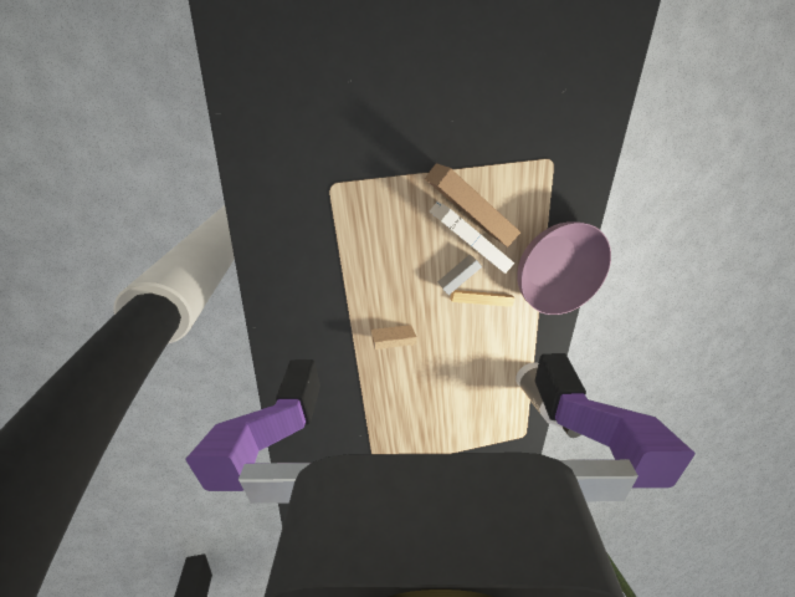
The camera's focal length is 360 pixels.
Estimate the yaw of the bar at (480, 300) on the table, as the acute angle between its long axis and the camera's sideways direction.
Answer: Roughly 10 deg
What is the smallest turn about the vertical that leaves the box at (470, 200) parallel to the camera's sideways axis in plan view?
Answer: Roughly 39 deg
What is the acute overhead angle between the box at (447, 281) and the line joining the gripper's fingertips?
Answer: Roughly 37 deg
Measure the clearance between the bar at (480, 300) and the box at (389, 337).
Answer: Roughly 72 mm
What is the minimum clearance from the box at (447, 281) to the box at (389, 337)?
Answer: Roughly 76 mm
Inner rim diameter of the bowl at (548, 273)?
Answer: Roughly 139 mm
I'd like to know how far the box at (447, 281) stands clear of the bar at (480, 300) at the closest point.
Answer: Roughly 13 mm
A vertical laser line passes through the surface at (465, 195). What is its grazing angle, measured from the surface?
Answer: Roughly 90 deg
